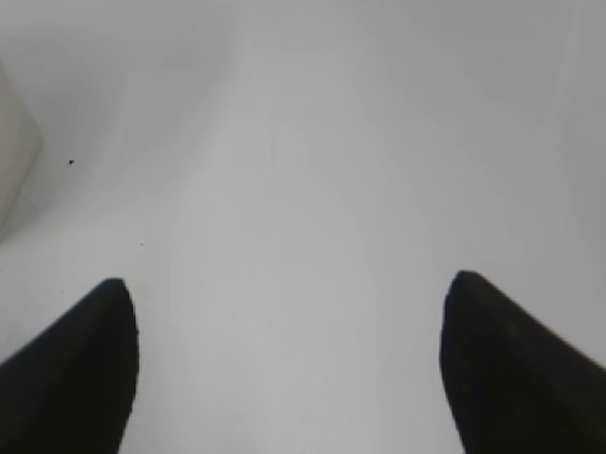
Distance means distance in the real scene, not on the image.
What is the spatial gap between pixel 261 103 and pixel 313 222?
0.365ft

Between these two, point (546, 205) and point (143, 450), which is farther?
point (546, 205)

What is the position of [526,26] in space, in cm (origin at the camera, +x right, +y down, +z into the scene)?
(17.6, -15.8, 48.2)

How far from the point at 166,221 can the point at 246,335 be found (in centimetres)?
9.5

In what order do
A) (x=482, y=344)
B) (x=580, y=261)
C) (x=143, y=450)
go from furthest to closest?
(x=580, y=261) → (x=143, y=450) → (x=482, y=344)

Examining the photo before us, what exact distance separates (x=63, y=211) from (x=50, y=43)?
0.555ft

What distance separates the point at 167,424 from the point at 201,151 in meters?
0.182

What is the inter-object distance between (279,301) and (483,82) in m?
0.229

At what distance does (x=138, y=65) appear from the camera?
46.8 cm

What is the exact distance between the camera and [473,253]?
14.54 inches

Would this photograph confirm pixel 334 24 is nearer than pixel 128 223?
No

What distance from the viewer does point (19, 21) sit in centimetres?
50.0

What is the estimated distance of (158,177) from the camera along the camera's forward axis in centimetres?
40.8

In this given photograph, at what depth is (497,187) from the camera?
1.301ft

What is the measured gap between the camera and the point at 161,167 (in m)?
0.413

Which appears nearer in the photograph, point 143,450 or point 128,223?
point 143,450

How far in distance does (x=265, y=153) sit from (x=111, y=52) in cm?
16.4

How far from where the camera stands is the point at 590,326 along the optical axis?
34.3 centimetres

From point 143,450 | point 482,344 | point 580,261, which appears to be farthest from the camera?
point 580,261

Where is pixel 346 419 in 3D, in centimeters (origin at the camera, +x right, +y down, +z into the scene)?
(2.2, 9.7, 31.8)

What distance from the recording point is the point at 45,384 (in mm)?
83

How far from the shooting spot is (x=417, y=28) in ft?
1.588

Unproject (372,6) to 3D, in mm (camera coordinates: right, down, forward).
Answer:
(57, -181, 500)
